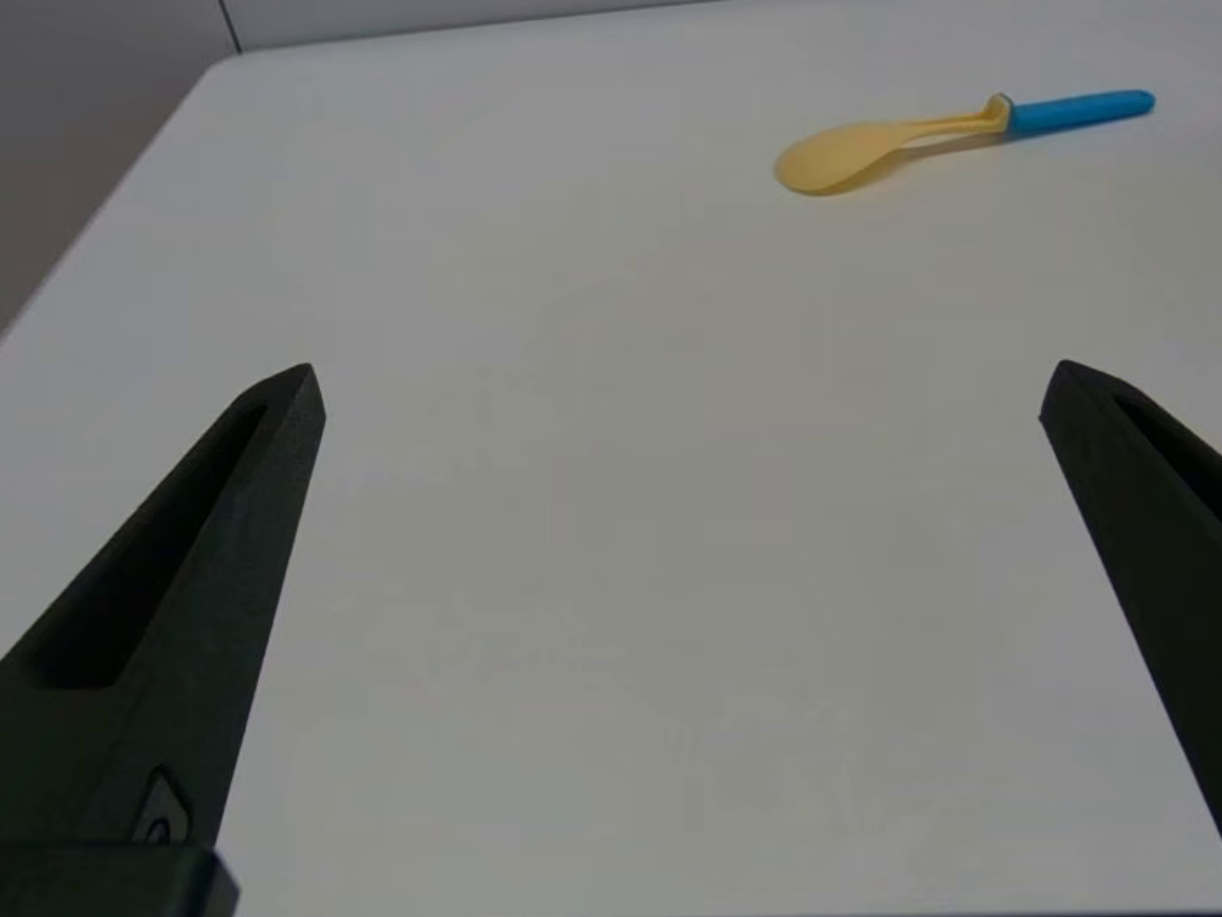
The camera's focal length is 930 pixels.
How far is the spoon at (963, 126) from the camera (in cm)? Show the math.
Physical size ~ 15.4 cm
Endpoints: (774, 174), (1096, 93)
Size in the image = sqrt((1096 - 774)**2 + (174 - 93)**2) = 332 px
Distance from the camera = focal length * physical size / size in the image = 930 * 15.4 / 332 = 43.1 cm
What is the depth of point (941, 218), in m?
0.379
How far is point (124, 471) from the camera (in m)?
0.320
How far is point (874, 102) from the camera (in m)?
0.460
